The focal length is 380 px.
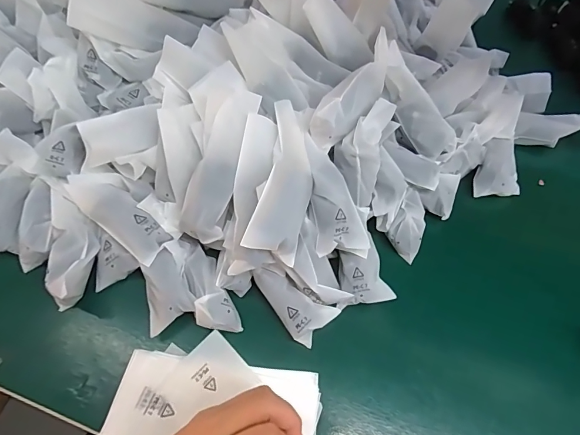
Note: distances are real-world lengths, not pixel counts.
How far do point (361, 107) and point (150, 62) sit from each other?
24.3cm

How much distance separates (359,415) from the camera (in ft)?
1.149

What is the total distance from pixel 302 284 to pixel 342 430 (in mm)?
136

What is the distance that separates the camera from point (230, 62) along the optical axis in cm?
41.1

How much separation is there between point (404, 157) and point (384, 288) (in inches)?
5.87

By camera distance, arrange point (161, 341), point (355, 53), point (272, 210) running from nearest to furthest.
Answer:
point (272, 210) < point (161, 341) < point (355, 53)

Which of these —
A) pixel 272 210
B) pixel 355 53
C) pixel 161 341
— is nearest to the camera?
pixel 272 210

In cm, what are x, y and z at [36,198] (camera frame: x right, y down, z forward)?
(-25.8, -1.9, 42.1)

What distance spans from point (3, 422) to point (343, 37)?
1.221 m

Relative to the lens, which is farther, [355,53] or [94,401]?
[355,53]

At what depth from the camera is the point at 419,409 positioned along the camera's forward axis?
1.143 ft

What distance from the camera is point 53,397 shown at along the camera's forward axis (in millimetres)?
371

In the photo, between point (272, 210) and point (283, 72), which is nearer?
point (272, 210)

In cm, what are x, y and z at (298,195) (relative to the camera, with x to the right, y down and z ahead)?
(0.9, -2.0, 35.6)

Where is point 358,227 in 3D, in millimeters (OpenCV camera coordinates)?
(67, 9, 366)

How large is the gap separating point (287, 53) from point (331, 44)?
1.97 inches

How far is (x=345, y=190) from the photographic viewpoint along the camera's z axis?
1.249 ft

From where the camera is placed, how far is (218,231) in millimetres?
380

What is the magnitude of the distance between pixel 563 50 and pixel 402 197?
414 millimetres

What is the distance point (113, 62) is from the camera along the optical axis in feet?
1.435

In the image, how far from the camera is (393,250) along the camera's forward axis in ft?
1.395

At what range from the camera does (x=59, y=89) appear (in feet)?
1.420

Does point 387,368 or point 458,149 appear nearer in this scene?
point 387,368
